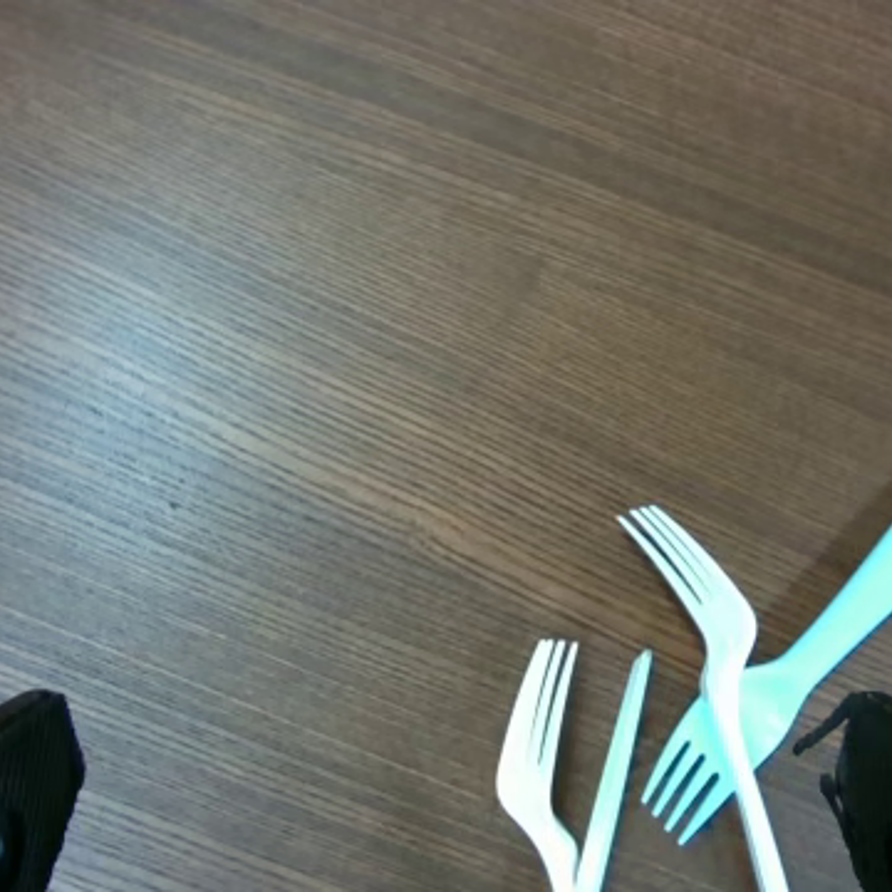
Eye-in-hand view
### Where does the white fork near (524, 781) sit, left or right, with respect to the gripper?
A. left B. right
B

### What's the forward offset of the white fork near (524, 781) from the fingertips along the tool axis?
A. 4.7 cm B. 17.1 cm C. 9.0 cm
C

